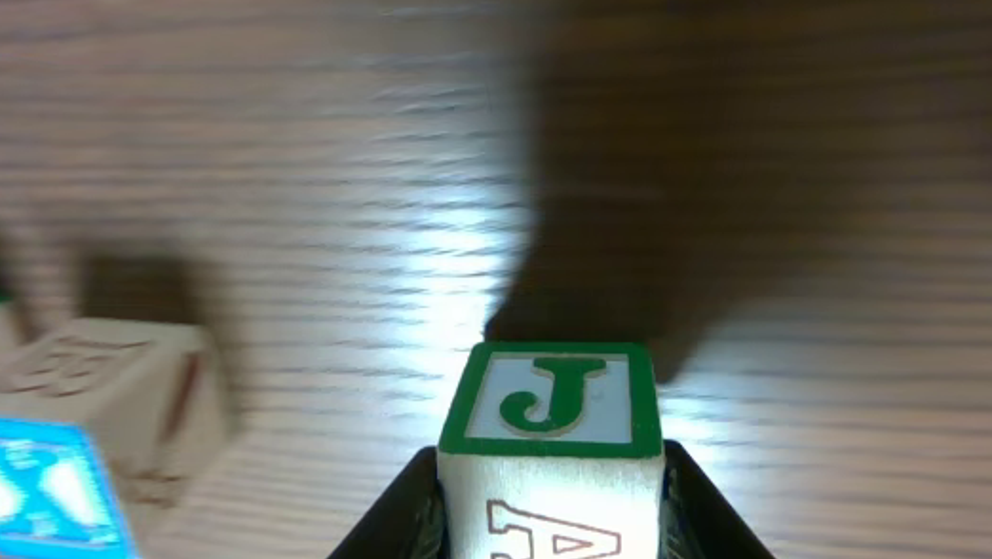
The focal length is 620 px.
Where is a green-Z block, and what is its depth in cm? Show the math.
Location: (555, 398)
Endpoints: (455, 400), (656, 400)
Apparent span = 656 - 455 = 201 px
Actual span ≈ 3.0 cm
Depth = focal length × actual span / apparent span = 620 × 3.0 / 201 = 9.3 cm
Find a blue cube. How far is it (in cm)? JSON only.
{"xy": [23, 472], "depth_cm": 9.6}
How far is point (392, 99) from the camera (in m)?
0.093
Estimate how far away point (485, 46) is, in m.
0.088
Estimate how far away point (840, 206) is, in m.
0.089
